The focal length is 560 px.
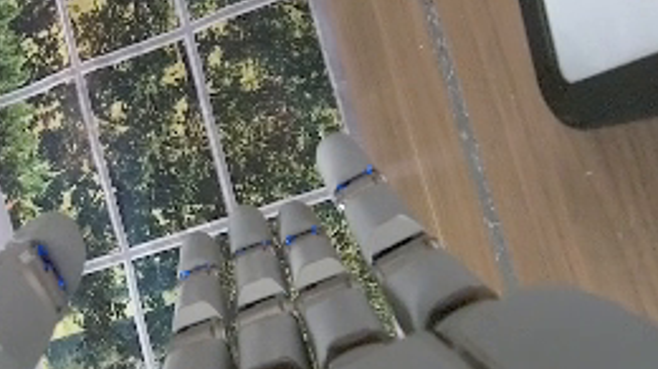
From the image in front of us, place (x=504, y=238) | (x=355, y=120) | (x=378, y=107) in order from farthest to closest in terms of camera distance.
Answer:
(x=355, y=120) → (x=378, y=107) → (x=504, y=238)

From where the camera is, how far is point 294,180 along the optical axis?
1.873 ft

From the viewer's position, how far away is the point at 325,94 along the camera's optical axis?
581 mm

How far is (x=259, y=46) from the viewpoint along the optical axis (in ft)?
1.924

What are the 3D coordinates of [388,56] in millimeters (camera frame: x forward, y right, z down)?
(416, 36, -79)

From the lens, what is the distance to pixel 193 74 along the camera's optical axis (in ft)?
1.910

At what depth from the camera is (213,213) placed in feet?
1.859

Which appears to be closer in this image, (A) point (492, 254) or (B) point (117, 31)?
(A) point (492, 254)

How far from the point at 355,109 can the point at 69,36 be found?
1.034 ft

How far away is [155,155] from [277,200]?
13.5 centimetres

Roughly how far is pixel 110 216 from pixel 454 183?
370 millimetres

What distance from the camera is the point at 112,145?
0.572 metres

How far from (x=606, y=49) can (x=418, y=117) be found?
0.205 m

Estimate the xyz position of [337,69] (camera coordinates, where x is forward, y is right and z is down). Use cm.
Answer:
(58.1, 0.3, -10.2)

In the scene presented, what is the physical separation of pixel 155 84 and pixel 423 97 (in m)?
0.325

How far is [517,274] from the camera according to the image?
0.294 meters

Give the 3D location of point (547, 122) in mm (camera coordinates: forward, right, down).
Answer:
(236, 77, -20)

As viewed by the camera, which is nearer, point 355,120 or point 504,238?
point 504,238

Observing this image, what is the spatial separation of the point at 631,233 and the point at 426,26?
6.51 inches

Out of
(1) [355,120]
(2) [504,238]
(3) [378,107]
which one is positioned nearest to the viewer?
(2) [504,238]

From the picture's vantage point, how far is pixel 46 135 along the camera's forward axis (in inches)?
22.52

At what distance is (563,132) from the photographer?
0.742 ft
